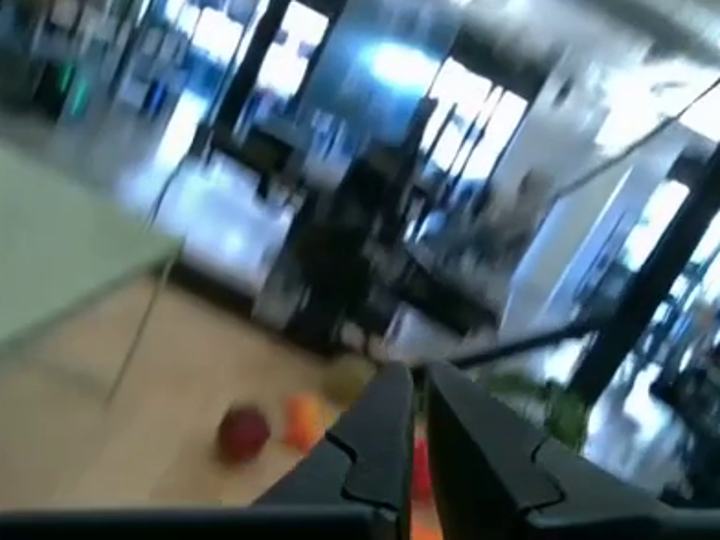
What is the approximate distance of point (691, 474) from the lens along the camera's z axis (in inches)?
33.33

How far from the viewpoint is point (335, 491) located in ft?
0.199

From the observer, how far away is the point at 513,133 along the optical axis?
12.672 feet

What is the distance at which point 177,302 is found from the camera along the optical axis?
0.739m

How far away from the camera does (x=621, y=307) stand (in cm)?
76.7

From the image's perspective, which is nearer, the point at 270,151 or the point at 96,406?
the point at 96,406

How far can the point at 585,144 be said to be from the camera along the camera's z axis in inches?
153.61

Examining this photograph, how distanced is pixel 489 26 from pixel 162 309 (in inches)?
139.46

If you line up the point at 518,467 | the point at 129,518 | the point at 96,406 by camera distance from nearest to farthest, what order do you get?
the point at 129,518, the point at 518,467, the point at 96,406

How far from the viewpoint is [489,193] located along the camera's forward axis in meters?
3.952

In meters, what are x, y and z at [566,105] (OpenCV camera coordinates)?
(1.334, -1.060, 3.841)

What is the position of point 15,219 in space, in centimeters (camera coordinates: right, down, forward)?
(-21.0, -3.1, 36.0)

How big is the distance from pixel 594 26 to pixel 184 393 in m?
3.912

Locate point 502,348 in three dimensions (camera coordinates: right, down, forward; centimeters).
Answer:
(19.2, 10.6, 80.3)

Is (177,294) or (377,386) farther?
(177,294)

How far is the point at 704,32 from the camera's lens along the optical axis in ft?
12.024

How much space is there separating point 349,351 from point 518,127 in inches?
132.60

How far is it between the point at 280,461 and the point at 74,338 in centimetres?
22.6

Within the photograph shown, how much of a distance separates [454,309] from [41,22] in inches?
151.12

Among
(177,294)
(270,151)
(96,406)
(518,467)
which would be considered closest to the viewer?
(518,467)

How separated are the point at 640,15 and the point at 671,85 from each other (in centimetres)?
48.7

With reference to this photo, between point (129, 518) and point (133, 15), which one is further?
point (133, 15)

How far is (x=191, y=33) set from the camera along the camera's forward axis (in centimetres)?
389.5
